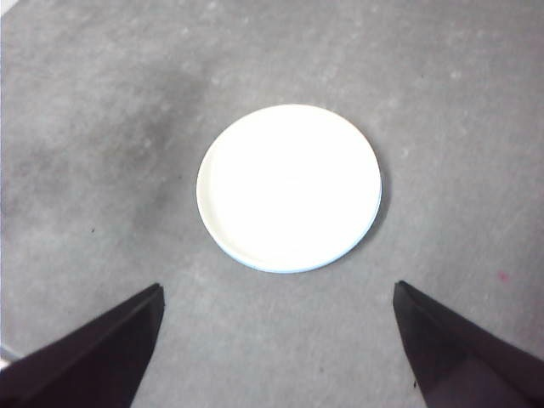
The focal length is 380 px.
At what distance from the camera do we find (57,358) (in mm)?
79

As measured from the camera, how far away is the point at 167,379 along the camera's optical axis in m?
0.370

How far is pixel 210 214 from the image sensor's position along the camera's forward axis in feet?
1.437

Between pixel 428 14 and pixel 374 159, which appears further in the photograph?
pixel 428 14

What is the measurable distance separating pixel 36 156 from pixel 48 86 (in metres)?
0.142

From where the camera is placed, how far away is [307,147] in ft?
1.542

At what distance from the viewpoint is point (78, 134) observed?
1.792 feet

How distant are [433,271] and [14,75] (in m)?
0.707

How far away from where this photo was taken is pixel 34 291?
439mm

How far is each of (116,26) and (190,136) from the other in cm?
30.5

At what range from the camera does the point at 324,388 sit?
0.345 meters

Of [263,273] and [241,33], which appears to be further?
[241,33]

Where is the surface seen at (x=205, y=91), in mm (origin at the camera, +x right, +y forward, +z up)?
(-105, 551, 160)

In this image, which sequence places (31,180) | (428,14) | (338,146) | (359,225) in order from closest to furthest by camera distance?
(359,225) < (338,146) < (31,180) < (428,14)

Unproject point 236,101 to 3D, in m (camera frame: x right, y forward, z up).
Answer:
(-0.058, 0.533, 0.141)

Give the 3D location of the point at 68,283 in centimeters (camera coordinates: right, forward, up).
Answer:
(-23.8, 43.7, -9.2)

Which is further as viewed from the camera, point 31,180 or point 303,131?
point 31,180

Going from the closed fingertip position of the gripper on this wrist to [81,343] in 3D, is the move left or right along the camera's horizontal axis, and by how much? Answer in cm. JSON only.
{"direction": "left", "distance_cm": 4.4}

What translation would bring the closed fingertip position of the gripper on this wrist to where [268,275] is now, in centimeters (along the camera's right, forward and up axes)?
(-1.2, 28.3, -4.8)

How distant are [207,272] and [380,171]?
22.7cm

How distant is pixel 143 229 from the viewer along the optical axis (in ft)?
1.490

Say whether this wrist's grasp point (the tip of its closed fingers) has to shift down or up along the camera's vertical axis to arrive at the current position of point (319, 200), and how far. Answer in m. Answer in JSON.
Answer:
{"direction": "up", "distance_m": 0.033}

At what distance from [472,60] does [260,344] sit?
0.439 metres

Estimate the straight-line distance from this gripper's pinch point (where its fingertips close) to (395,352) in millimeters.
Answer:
271

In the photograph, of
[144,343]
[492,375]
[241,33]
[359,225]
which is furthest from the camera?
[241,33]

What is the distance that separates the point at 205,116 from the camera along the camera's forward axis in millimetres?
527

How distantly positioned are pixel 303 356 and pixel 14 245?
38.0cm
